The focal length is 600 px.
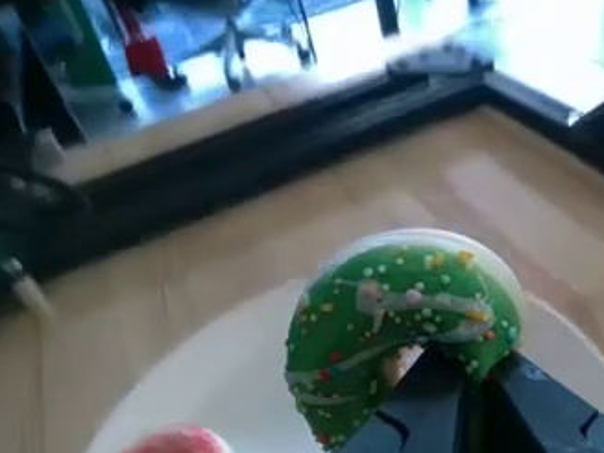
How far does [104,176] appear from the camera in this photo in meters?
0.436

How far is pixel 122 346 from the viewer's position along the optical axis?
315mm

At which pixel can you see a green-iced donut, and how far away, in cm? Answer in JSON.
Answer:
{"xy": [401, 341], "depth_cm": 9.2}

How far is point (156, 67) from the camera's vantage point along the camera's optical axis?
297.9 cm

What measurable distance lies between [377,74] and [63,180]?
236 mm

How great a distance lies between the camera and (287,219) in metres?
0.369

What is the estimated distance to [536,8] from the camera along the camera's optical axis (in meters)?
2.734

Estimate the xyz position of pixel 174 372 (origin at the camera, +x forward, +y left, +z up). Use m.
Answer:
(0.263, 0.052, -0.062)

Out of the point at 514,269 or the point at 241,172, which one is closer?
the point at 514,269

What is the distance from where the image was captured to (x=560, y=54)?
2288 mm

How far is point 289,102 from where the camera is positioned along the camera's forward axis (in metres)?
0.472

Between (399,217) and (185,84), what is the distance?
270.7cm

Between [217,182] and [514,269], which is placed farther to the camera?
[217,182]

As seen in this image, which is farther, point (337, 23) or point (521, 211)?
point (337, 23)

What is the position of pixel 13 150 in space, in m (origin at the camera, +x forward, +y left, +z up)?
(0.444, 0.188, 0.050)

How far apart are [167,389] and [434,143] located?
23.4 centimetres

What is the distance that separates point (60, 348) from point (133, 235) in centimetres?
9.0

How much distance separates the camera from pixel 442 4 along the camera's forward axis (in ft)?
9.837
